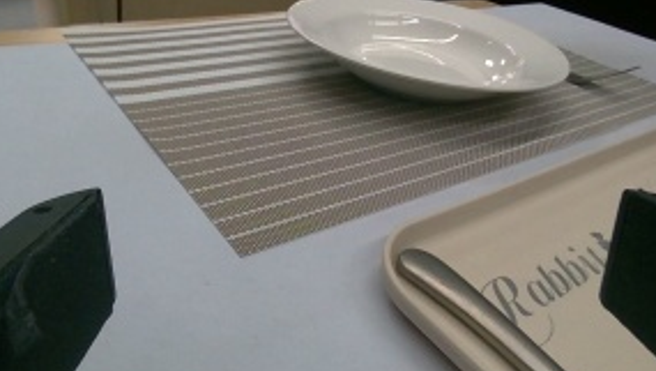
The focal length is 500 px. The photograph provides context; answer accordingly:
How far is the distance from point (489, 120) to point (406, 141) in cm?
8.0

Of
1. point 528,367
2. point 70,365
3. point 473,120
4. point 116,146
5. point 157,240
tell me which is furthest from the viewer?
point 473,120

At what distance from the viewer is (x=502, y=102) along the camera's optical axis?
1.271 feet

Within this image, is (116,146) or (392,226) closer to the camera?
(392,226)

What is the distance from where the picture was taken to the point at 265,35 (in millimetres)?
442

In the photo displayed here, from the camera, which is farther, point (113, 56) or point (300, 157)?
point (113, 56)

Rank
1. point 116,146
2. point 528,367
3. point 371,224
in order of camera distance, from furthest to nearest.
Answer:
point 116,146, point 371,224, point 528,367

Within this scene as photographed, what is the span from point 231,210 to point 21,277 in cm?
16.7

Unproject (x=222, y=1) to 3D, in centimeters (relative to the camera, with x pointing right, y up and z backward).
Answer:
(-34.7, 60.1, -162.9)

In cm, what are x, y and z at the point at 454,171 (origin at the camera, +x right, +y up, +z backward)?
(7.2, 0.8, -29.0)

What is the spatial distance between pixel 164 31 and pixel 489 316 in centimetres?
35.3

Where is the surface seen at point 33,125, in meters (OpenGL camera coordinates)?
(-0.160, 0.033, -0.263)

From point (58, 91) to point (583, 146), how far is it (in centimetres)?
34.2

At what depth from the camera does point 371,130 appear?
12.48 inches

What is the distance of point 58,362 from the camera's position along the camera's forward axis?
2.78 inches

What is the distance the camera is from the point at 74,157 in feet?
0.803

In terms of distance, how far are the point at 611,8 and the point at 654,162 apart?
3.312ft

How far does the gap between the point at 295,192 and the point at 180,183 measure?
5.6 cm

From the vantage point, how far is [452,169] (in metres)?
0.291

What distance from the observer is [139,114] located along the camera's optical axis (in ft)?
0.958

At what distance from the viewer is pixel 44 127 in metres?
0.264

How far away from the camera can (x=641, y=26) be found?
110.5 centimetres

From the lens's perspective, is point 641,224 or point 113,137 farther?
point 113,137
